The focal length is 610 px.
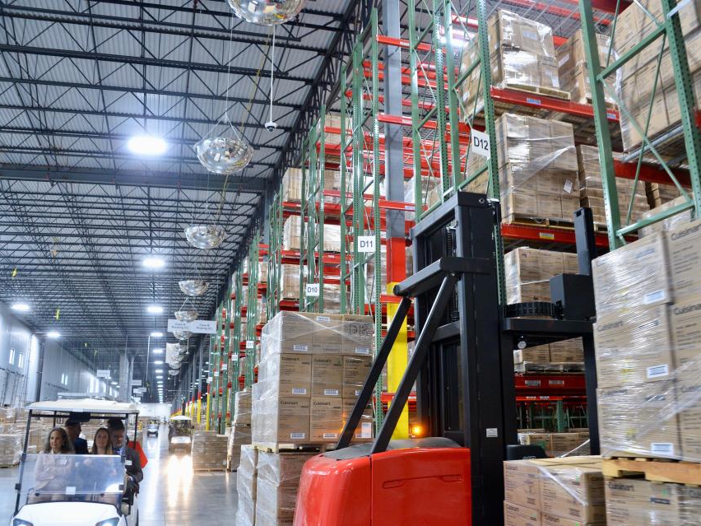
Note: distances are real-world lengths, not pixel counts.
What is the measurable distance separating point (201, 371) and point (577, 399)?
123 feet

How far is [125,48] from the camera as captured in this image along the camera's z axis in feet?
50.8

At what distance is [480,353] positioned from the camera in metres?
3.58

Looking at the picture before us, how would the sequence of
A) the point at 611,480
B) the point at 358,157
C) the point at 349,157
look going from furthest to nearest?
the point at 349,157
the point at 358,157
the point at 611,480

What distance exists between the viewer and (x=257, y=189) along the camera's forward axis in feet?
72.8

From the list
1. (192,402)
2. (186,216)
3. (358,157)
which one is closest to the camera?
(358,157)

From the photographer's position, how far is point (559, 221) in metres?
7.20

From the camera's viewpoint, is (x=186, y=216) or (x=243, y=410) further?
(x=186, y=216)

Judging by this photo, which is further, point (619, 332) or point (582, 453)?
point (582, 453)

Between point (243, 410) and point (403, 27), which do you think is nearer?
point (403, 27)

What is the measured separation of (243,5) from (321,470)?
17.3 feet

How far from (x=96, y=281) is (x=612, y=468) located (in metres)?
38.3

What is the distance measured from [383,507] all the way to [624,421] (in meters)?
1.27

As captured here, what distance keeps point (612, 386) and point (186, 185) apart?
20.5 metres

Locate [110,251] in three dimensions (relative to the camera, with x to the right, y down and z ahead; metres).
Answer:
(-12.31, -0.59, 31.78)

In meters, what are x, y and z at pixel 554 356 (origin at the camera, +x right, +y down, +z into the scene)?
(2.34, 1.06, 6.96)

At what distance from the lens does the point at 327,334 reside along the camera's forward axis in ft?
26.1

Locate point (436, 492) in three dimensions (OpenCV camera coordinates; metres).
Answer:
(0.44, 1.19, 3.16)

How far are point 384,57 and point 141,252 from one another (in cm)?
2482

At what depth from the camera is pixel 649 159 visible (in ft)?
18.3

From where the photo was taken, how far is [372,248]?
9.28 meters

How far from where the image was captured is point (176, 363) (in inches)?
1314

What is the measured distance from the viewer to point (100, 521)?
18.6 ft
